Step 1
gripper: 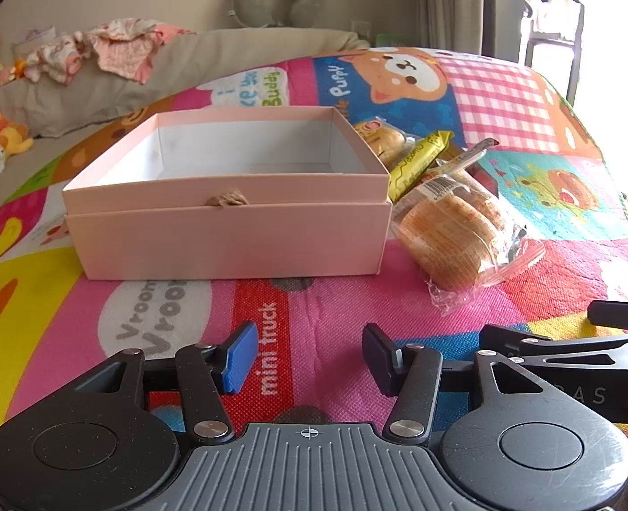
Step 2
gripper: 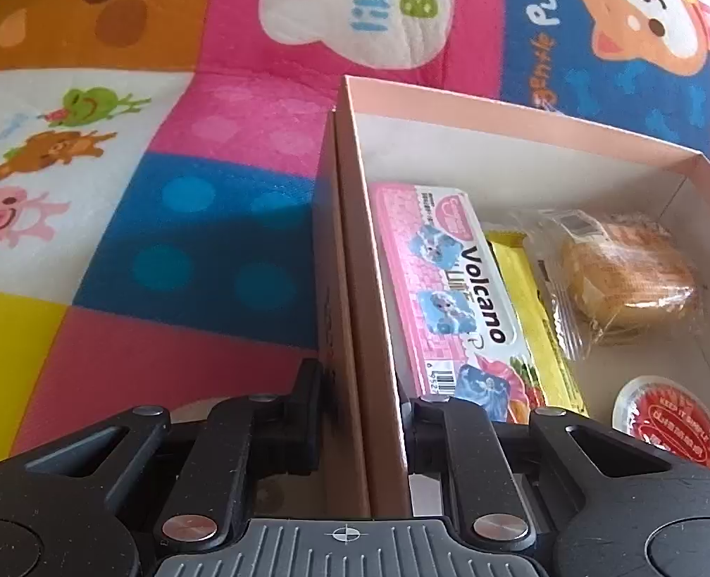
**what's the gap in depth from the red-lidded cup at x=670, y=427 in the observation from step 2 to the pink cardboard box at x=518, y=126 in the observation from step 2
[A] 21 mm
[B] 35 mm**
B

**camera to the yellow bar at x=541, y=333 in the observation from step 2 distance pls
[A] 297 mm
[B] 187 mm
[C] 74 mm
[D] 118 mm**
B

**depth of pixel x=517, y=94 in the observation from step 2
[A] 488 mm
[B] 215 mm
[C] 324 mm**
C

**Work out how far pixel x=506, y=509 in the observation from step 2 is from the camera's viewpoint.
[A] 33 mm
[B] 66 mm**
B

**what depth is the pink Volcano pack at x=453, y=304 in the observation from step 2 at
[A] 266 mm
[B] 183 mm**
B

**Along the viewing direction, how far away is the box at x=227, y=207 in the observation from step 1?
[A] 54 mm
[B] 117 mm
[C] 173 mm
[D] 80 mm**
C

